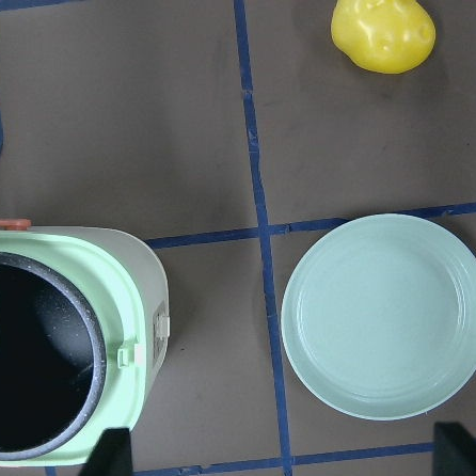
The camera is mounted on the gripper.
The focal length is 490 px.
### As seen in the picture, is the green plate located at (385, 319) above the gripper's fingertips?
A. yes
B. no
A. yes

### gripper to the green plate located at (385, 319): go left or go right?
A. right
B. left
A. right

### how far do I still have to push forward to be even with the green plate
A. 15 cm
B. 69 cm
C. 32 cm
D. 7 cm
C. 32 cm

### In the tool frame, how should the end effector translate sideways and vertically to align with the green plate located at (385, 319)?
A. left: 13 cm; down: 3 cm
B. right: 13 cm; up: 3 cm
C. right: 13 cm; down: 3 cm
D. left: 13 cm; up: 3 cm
C. right: 13 cm; down: 3 cm

